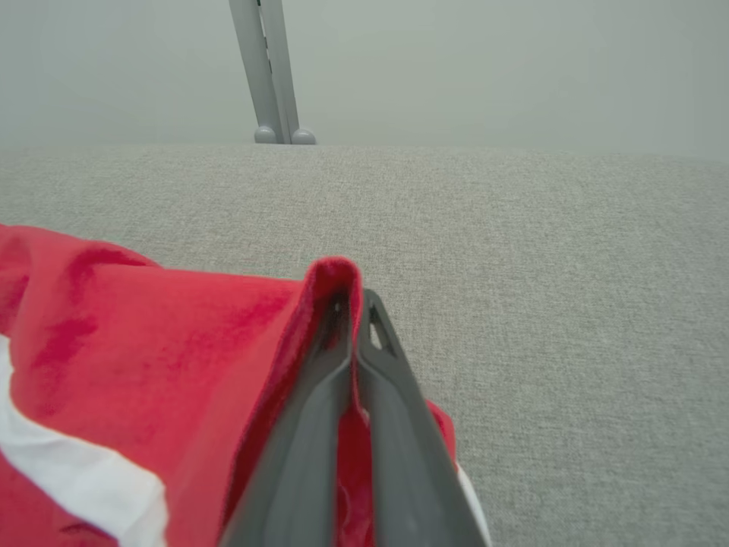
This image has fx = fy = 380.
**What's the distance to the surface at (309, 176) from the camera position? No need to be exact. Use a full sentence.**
The surface at (309, 176) appears at a camera distance of 29 cm.

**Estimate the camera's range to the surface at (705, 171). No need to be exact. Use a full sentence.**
The z-distance from the camera to the surface at (705, 171) is 30 cm.

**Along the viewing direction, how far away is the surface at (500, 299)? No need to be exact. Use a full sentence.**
The surface at (500, 299) lies at roughly 20 cm from the camera.

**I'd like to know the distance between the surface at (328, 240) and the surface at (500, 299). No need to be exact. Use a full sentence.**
The direct distance between the surface at (328, 240) and the surface at (500, 299) works out to 10 cm.

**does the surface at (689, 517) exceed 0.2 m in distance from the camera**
No.

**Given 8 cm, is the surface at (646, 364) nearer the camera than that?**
No.

